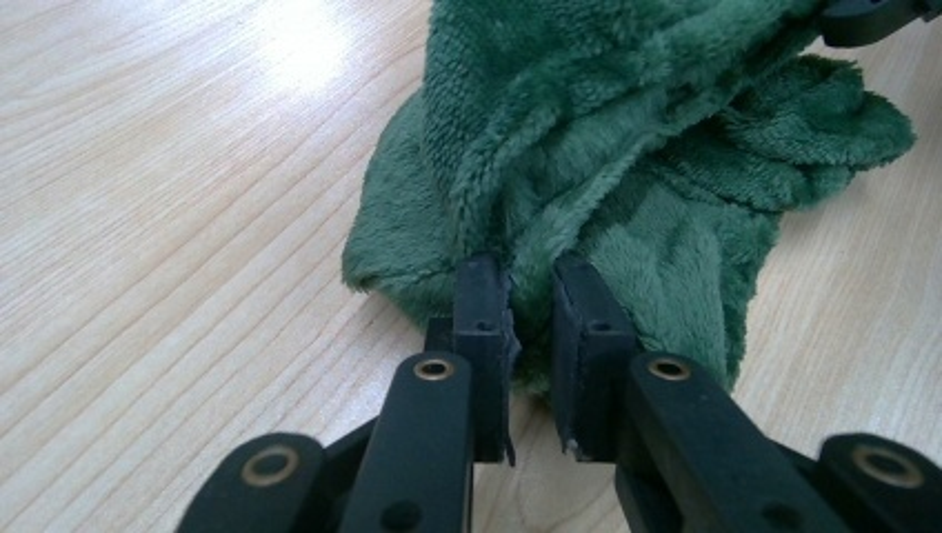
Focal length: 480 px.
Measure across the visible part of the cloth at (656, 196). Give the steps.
True size ≈ 12.6 cm
Edge pixels: (363, 196), (825, 196)
Size in pixels = 825 − 363 = 462 px
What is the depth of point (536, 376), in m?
0.10
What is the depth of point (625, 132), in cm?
10.9
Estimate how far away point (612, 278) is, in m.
0.10
